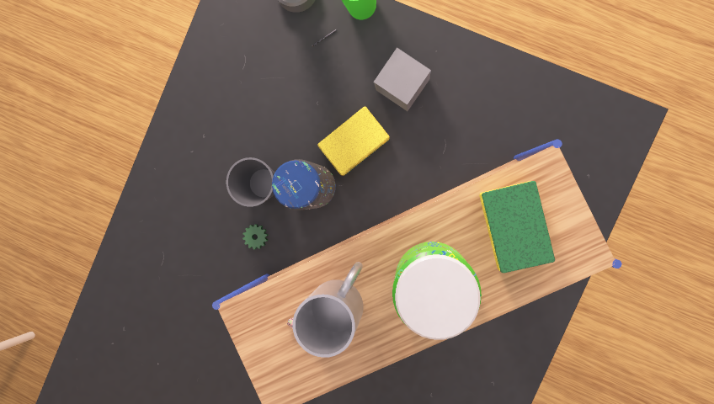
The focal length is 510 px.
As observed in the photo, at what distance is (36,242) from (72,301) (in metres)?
0.259

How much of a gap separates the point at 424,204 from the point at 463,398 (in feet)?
1.058

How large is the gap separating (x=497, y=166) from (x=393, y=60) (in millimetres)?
237

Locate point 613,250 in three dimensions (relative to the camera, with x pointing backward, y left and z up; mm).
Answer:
(-1679, -845, -160)

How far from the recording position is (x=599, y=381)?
1.688m

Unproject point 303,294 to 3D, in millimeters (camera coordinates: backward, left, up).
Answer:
(-626, 66, -113)

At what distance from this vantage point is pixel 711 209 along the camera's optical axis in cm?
164.5

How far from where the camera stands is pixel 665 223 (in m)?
1.661

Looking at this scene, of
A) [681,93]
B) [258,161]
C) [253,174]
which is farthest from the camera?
[681,93]

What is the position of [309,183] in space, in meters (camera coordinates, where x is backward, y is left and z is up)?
(-0.708, 0.066, 0.025)

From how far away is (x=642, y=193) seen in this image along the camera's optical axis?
1.667 metres

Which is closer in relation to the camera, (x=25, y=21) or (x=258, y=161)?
(x=258, y=161)

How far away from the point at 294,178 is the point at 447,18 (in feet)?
4.070

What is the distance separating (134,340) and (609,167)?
2.772 ft

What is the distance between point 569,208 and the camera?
1.939ft

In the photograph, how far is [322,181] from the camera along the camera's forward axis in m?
0.726

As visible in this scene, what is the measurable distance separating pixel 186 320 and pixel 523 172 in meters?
0.613

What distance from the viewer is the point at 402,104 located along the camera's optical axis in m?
0.801

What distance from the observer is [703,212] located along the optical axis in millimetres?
1648

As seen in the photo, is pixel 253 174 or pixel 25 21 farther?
pixel 25 21

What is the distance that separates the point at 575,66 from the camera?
5.528ft

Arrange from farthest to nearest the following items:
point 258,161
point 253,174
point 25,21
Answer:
point 25,21
point 253,174
point 258,161
